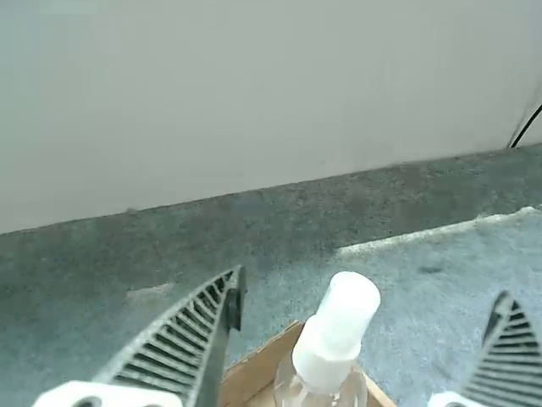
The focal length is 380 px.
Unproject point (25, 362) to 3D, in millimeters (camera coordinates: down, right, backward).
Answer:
(110, -177, -264)

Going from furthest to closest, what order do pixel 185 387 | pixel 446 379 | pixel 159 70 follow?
pixel 159 70
pixel 446 379
pixel 185 387

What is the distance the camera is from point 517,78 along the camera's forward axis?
1.179ft

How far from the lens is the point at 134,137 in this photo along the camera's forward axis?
1.042 feet

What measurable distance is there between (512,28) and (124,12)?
0.31 meters

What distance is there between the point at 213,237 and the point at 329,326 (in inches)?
8.74

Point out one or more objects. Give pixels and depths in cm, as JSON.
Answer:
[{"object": "topped bottle", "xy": [338, 340], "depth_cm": 13.1}]

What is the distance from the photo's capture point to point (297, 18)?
280mm

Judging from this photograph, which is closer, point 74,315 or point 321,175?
point 74,315

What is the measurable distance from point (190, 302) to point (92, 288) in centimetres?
24.4

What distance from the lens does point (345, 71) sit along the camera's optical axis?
31.7 cm

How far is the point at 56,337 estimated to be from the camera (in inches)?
10.92

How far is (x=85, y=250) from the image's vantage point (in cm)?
33.4

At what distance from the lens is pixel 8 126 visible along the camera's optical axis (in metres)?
0.29

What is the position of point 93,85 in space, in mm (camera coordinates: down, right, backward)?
(-87, -137, -281)

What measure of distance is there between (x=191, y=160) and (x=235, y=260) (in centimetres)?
10.0

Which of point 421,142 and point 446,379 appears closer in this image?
point 446,379

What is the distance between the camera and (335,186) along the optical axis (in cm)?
38.1
